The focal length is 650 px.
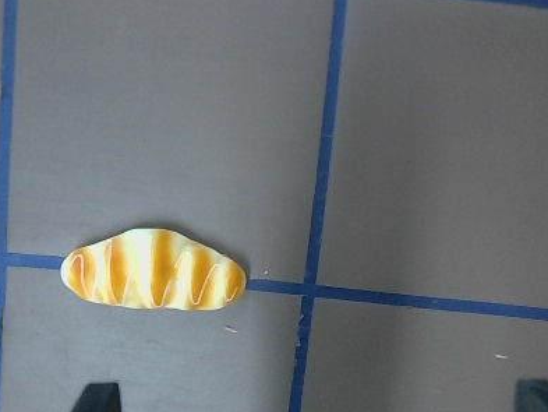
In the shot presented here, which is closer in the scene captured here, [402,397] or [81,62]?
[81,62]

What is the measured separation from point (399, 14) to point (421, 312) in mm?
226

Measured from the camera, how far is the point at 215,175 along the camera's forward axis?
0.49m

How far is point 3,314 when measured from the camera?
0.50 m

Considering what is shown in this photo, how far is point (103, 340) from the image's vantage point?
507 millimetres

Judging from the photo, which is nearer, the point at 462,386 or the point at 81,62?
the point at 81,62

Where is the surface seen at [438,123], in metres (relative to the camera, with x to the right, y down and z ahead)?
(0.124, -0.062, 0.496)

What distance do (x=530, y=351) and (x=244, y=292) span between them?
233 millimetres

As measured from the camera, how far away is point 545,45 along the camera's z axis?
49.2 centimetres

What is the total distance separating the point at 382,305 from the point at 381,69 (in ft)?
0.59

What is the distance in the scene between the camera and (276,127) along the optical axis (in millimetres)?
493

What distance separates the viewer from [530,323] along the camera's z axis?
515 millimetres

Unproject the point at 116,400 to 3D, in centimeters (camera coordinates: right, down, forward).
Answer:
(-3.3, 4.0, 13.4)

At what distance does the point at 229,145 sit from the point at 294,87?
65 mm

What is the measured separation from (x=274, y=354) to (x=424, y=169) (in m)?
0.18

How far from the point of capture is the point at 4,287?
1.639 ft

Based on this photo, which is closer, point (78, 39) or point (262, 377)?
point (78, 39)

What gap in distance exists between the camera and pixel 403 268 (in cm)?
50.7

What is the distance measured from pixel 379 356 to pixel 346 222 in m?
0.11

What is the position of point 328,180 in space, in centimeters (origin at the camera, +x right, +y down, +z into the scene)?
(4.1, -1.9, 49.8)

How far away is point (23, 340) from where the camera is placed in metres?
0.51
